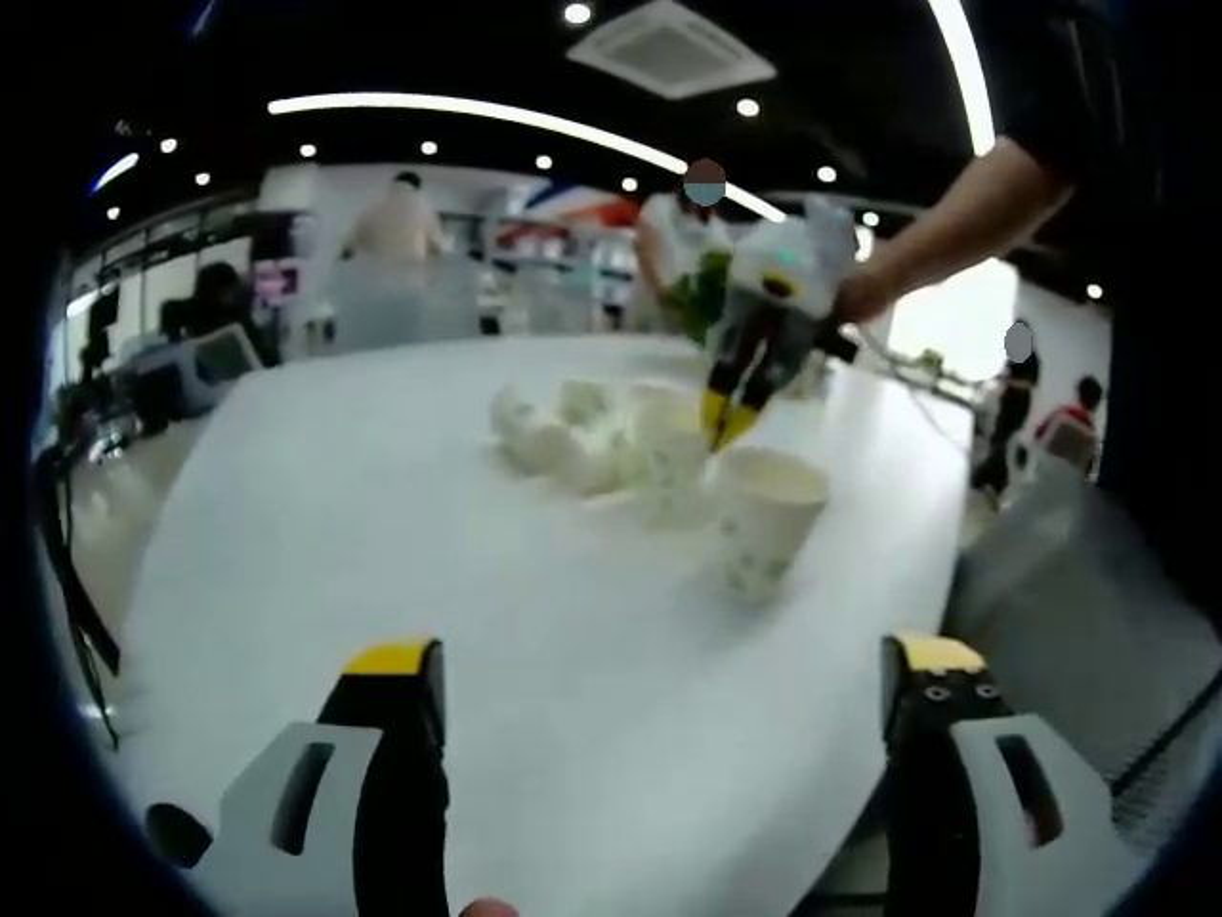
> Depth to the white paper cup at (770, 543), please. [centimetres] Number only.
23.0
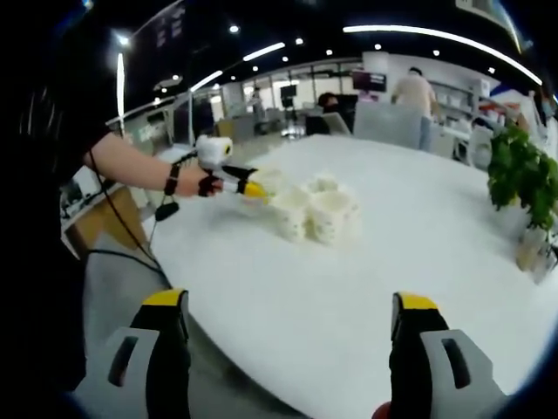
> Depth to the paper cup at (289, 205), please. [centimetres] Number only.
34.8
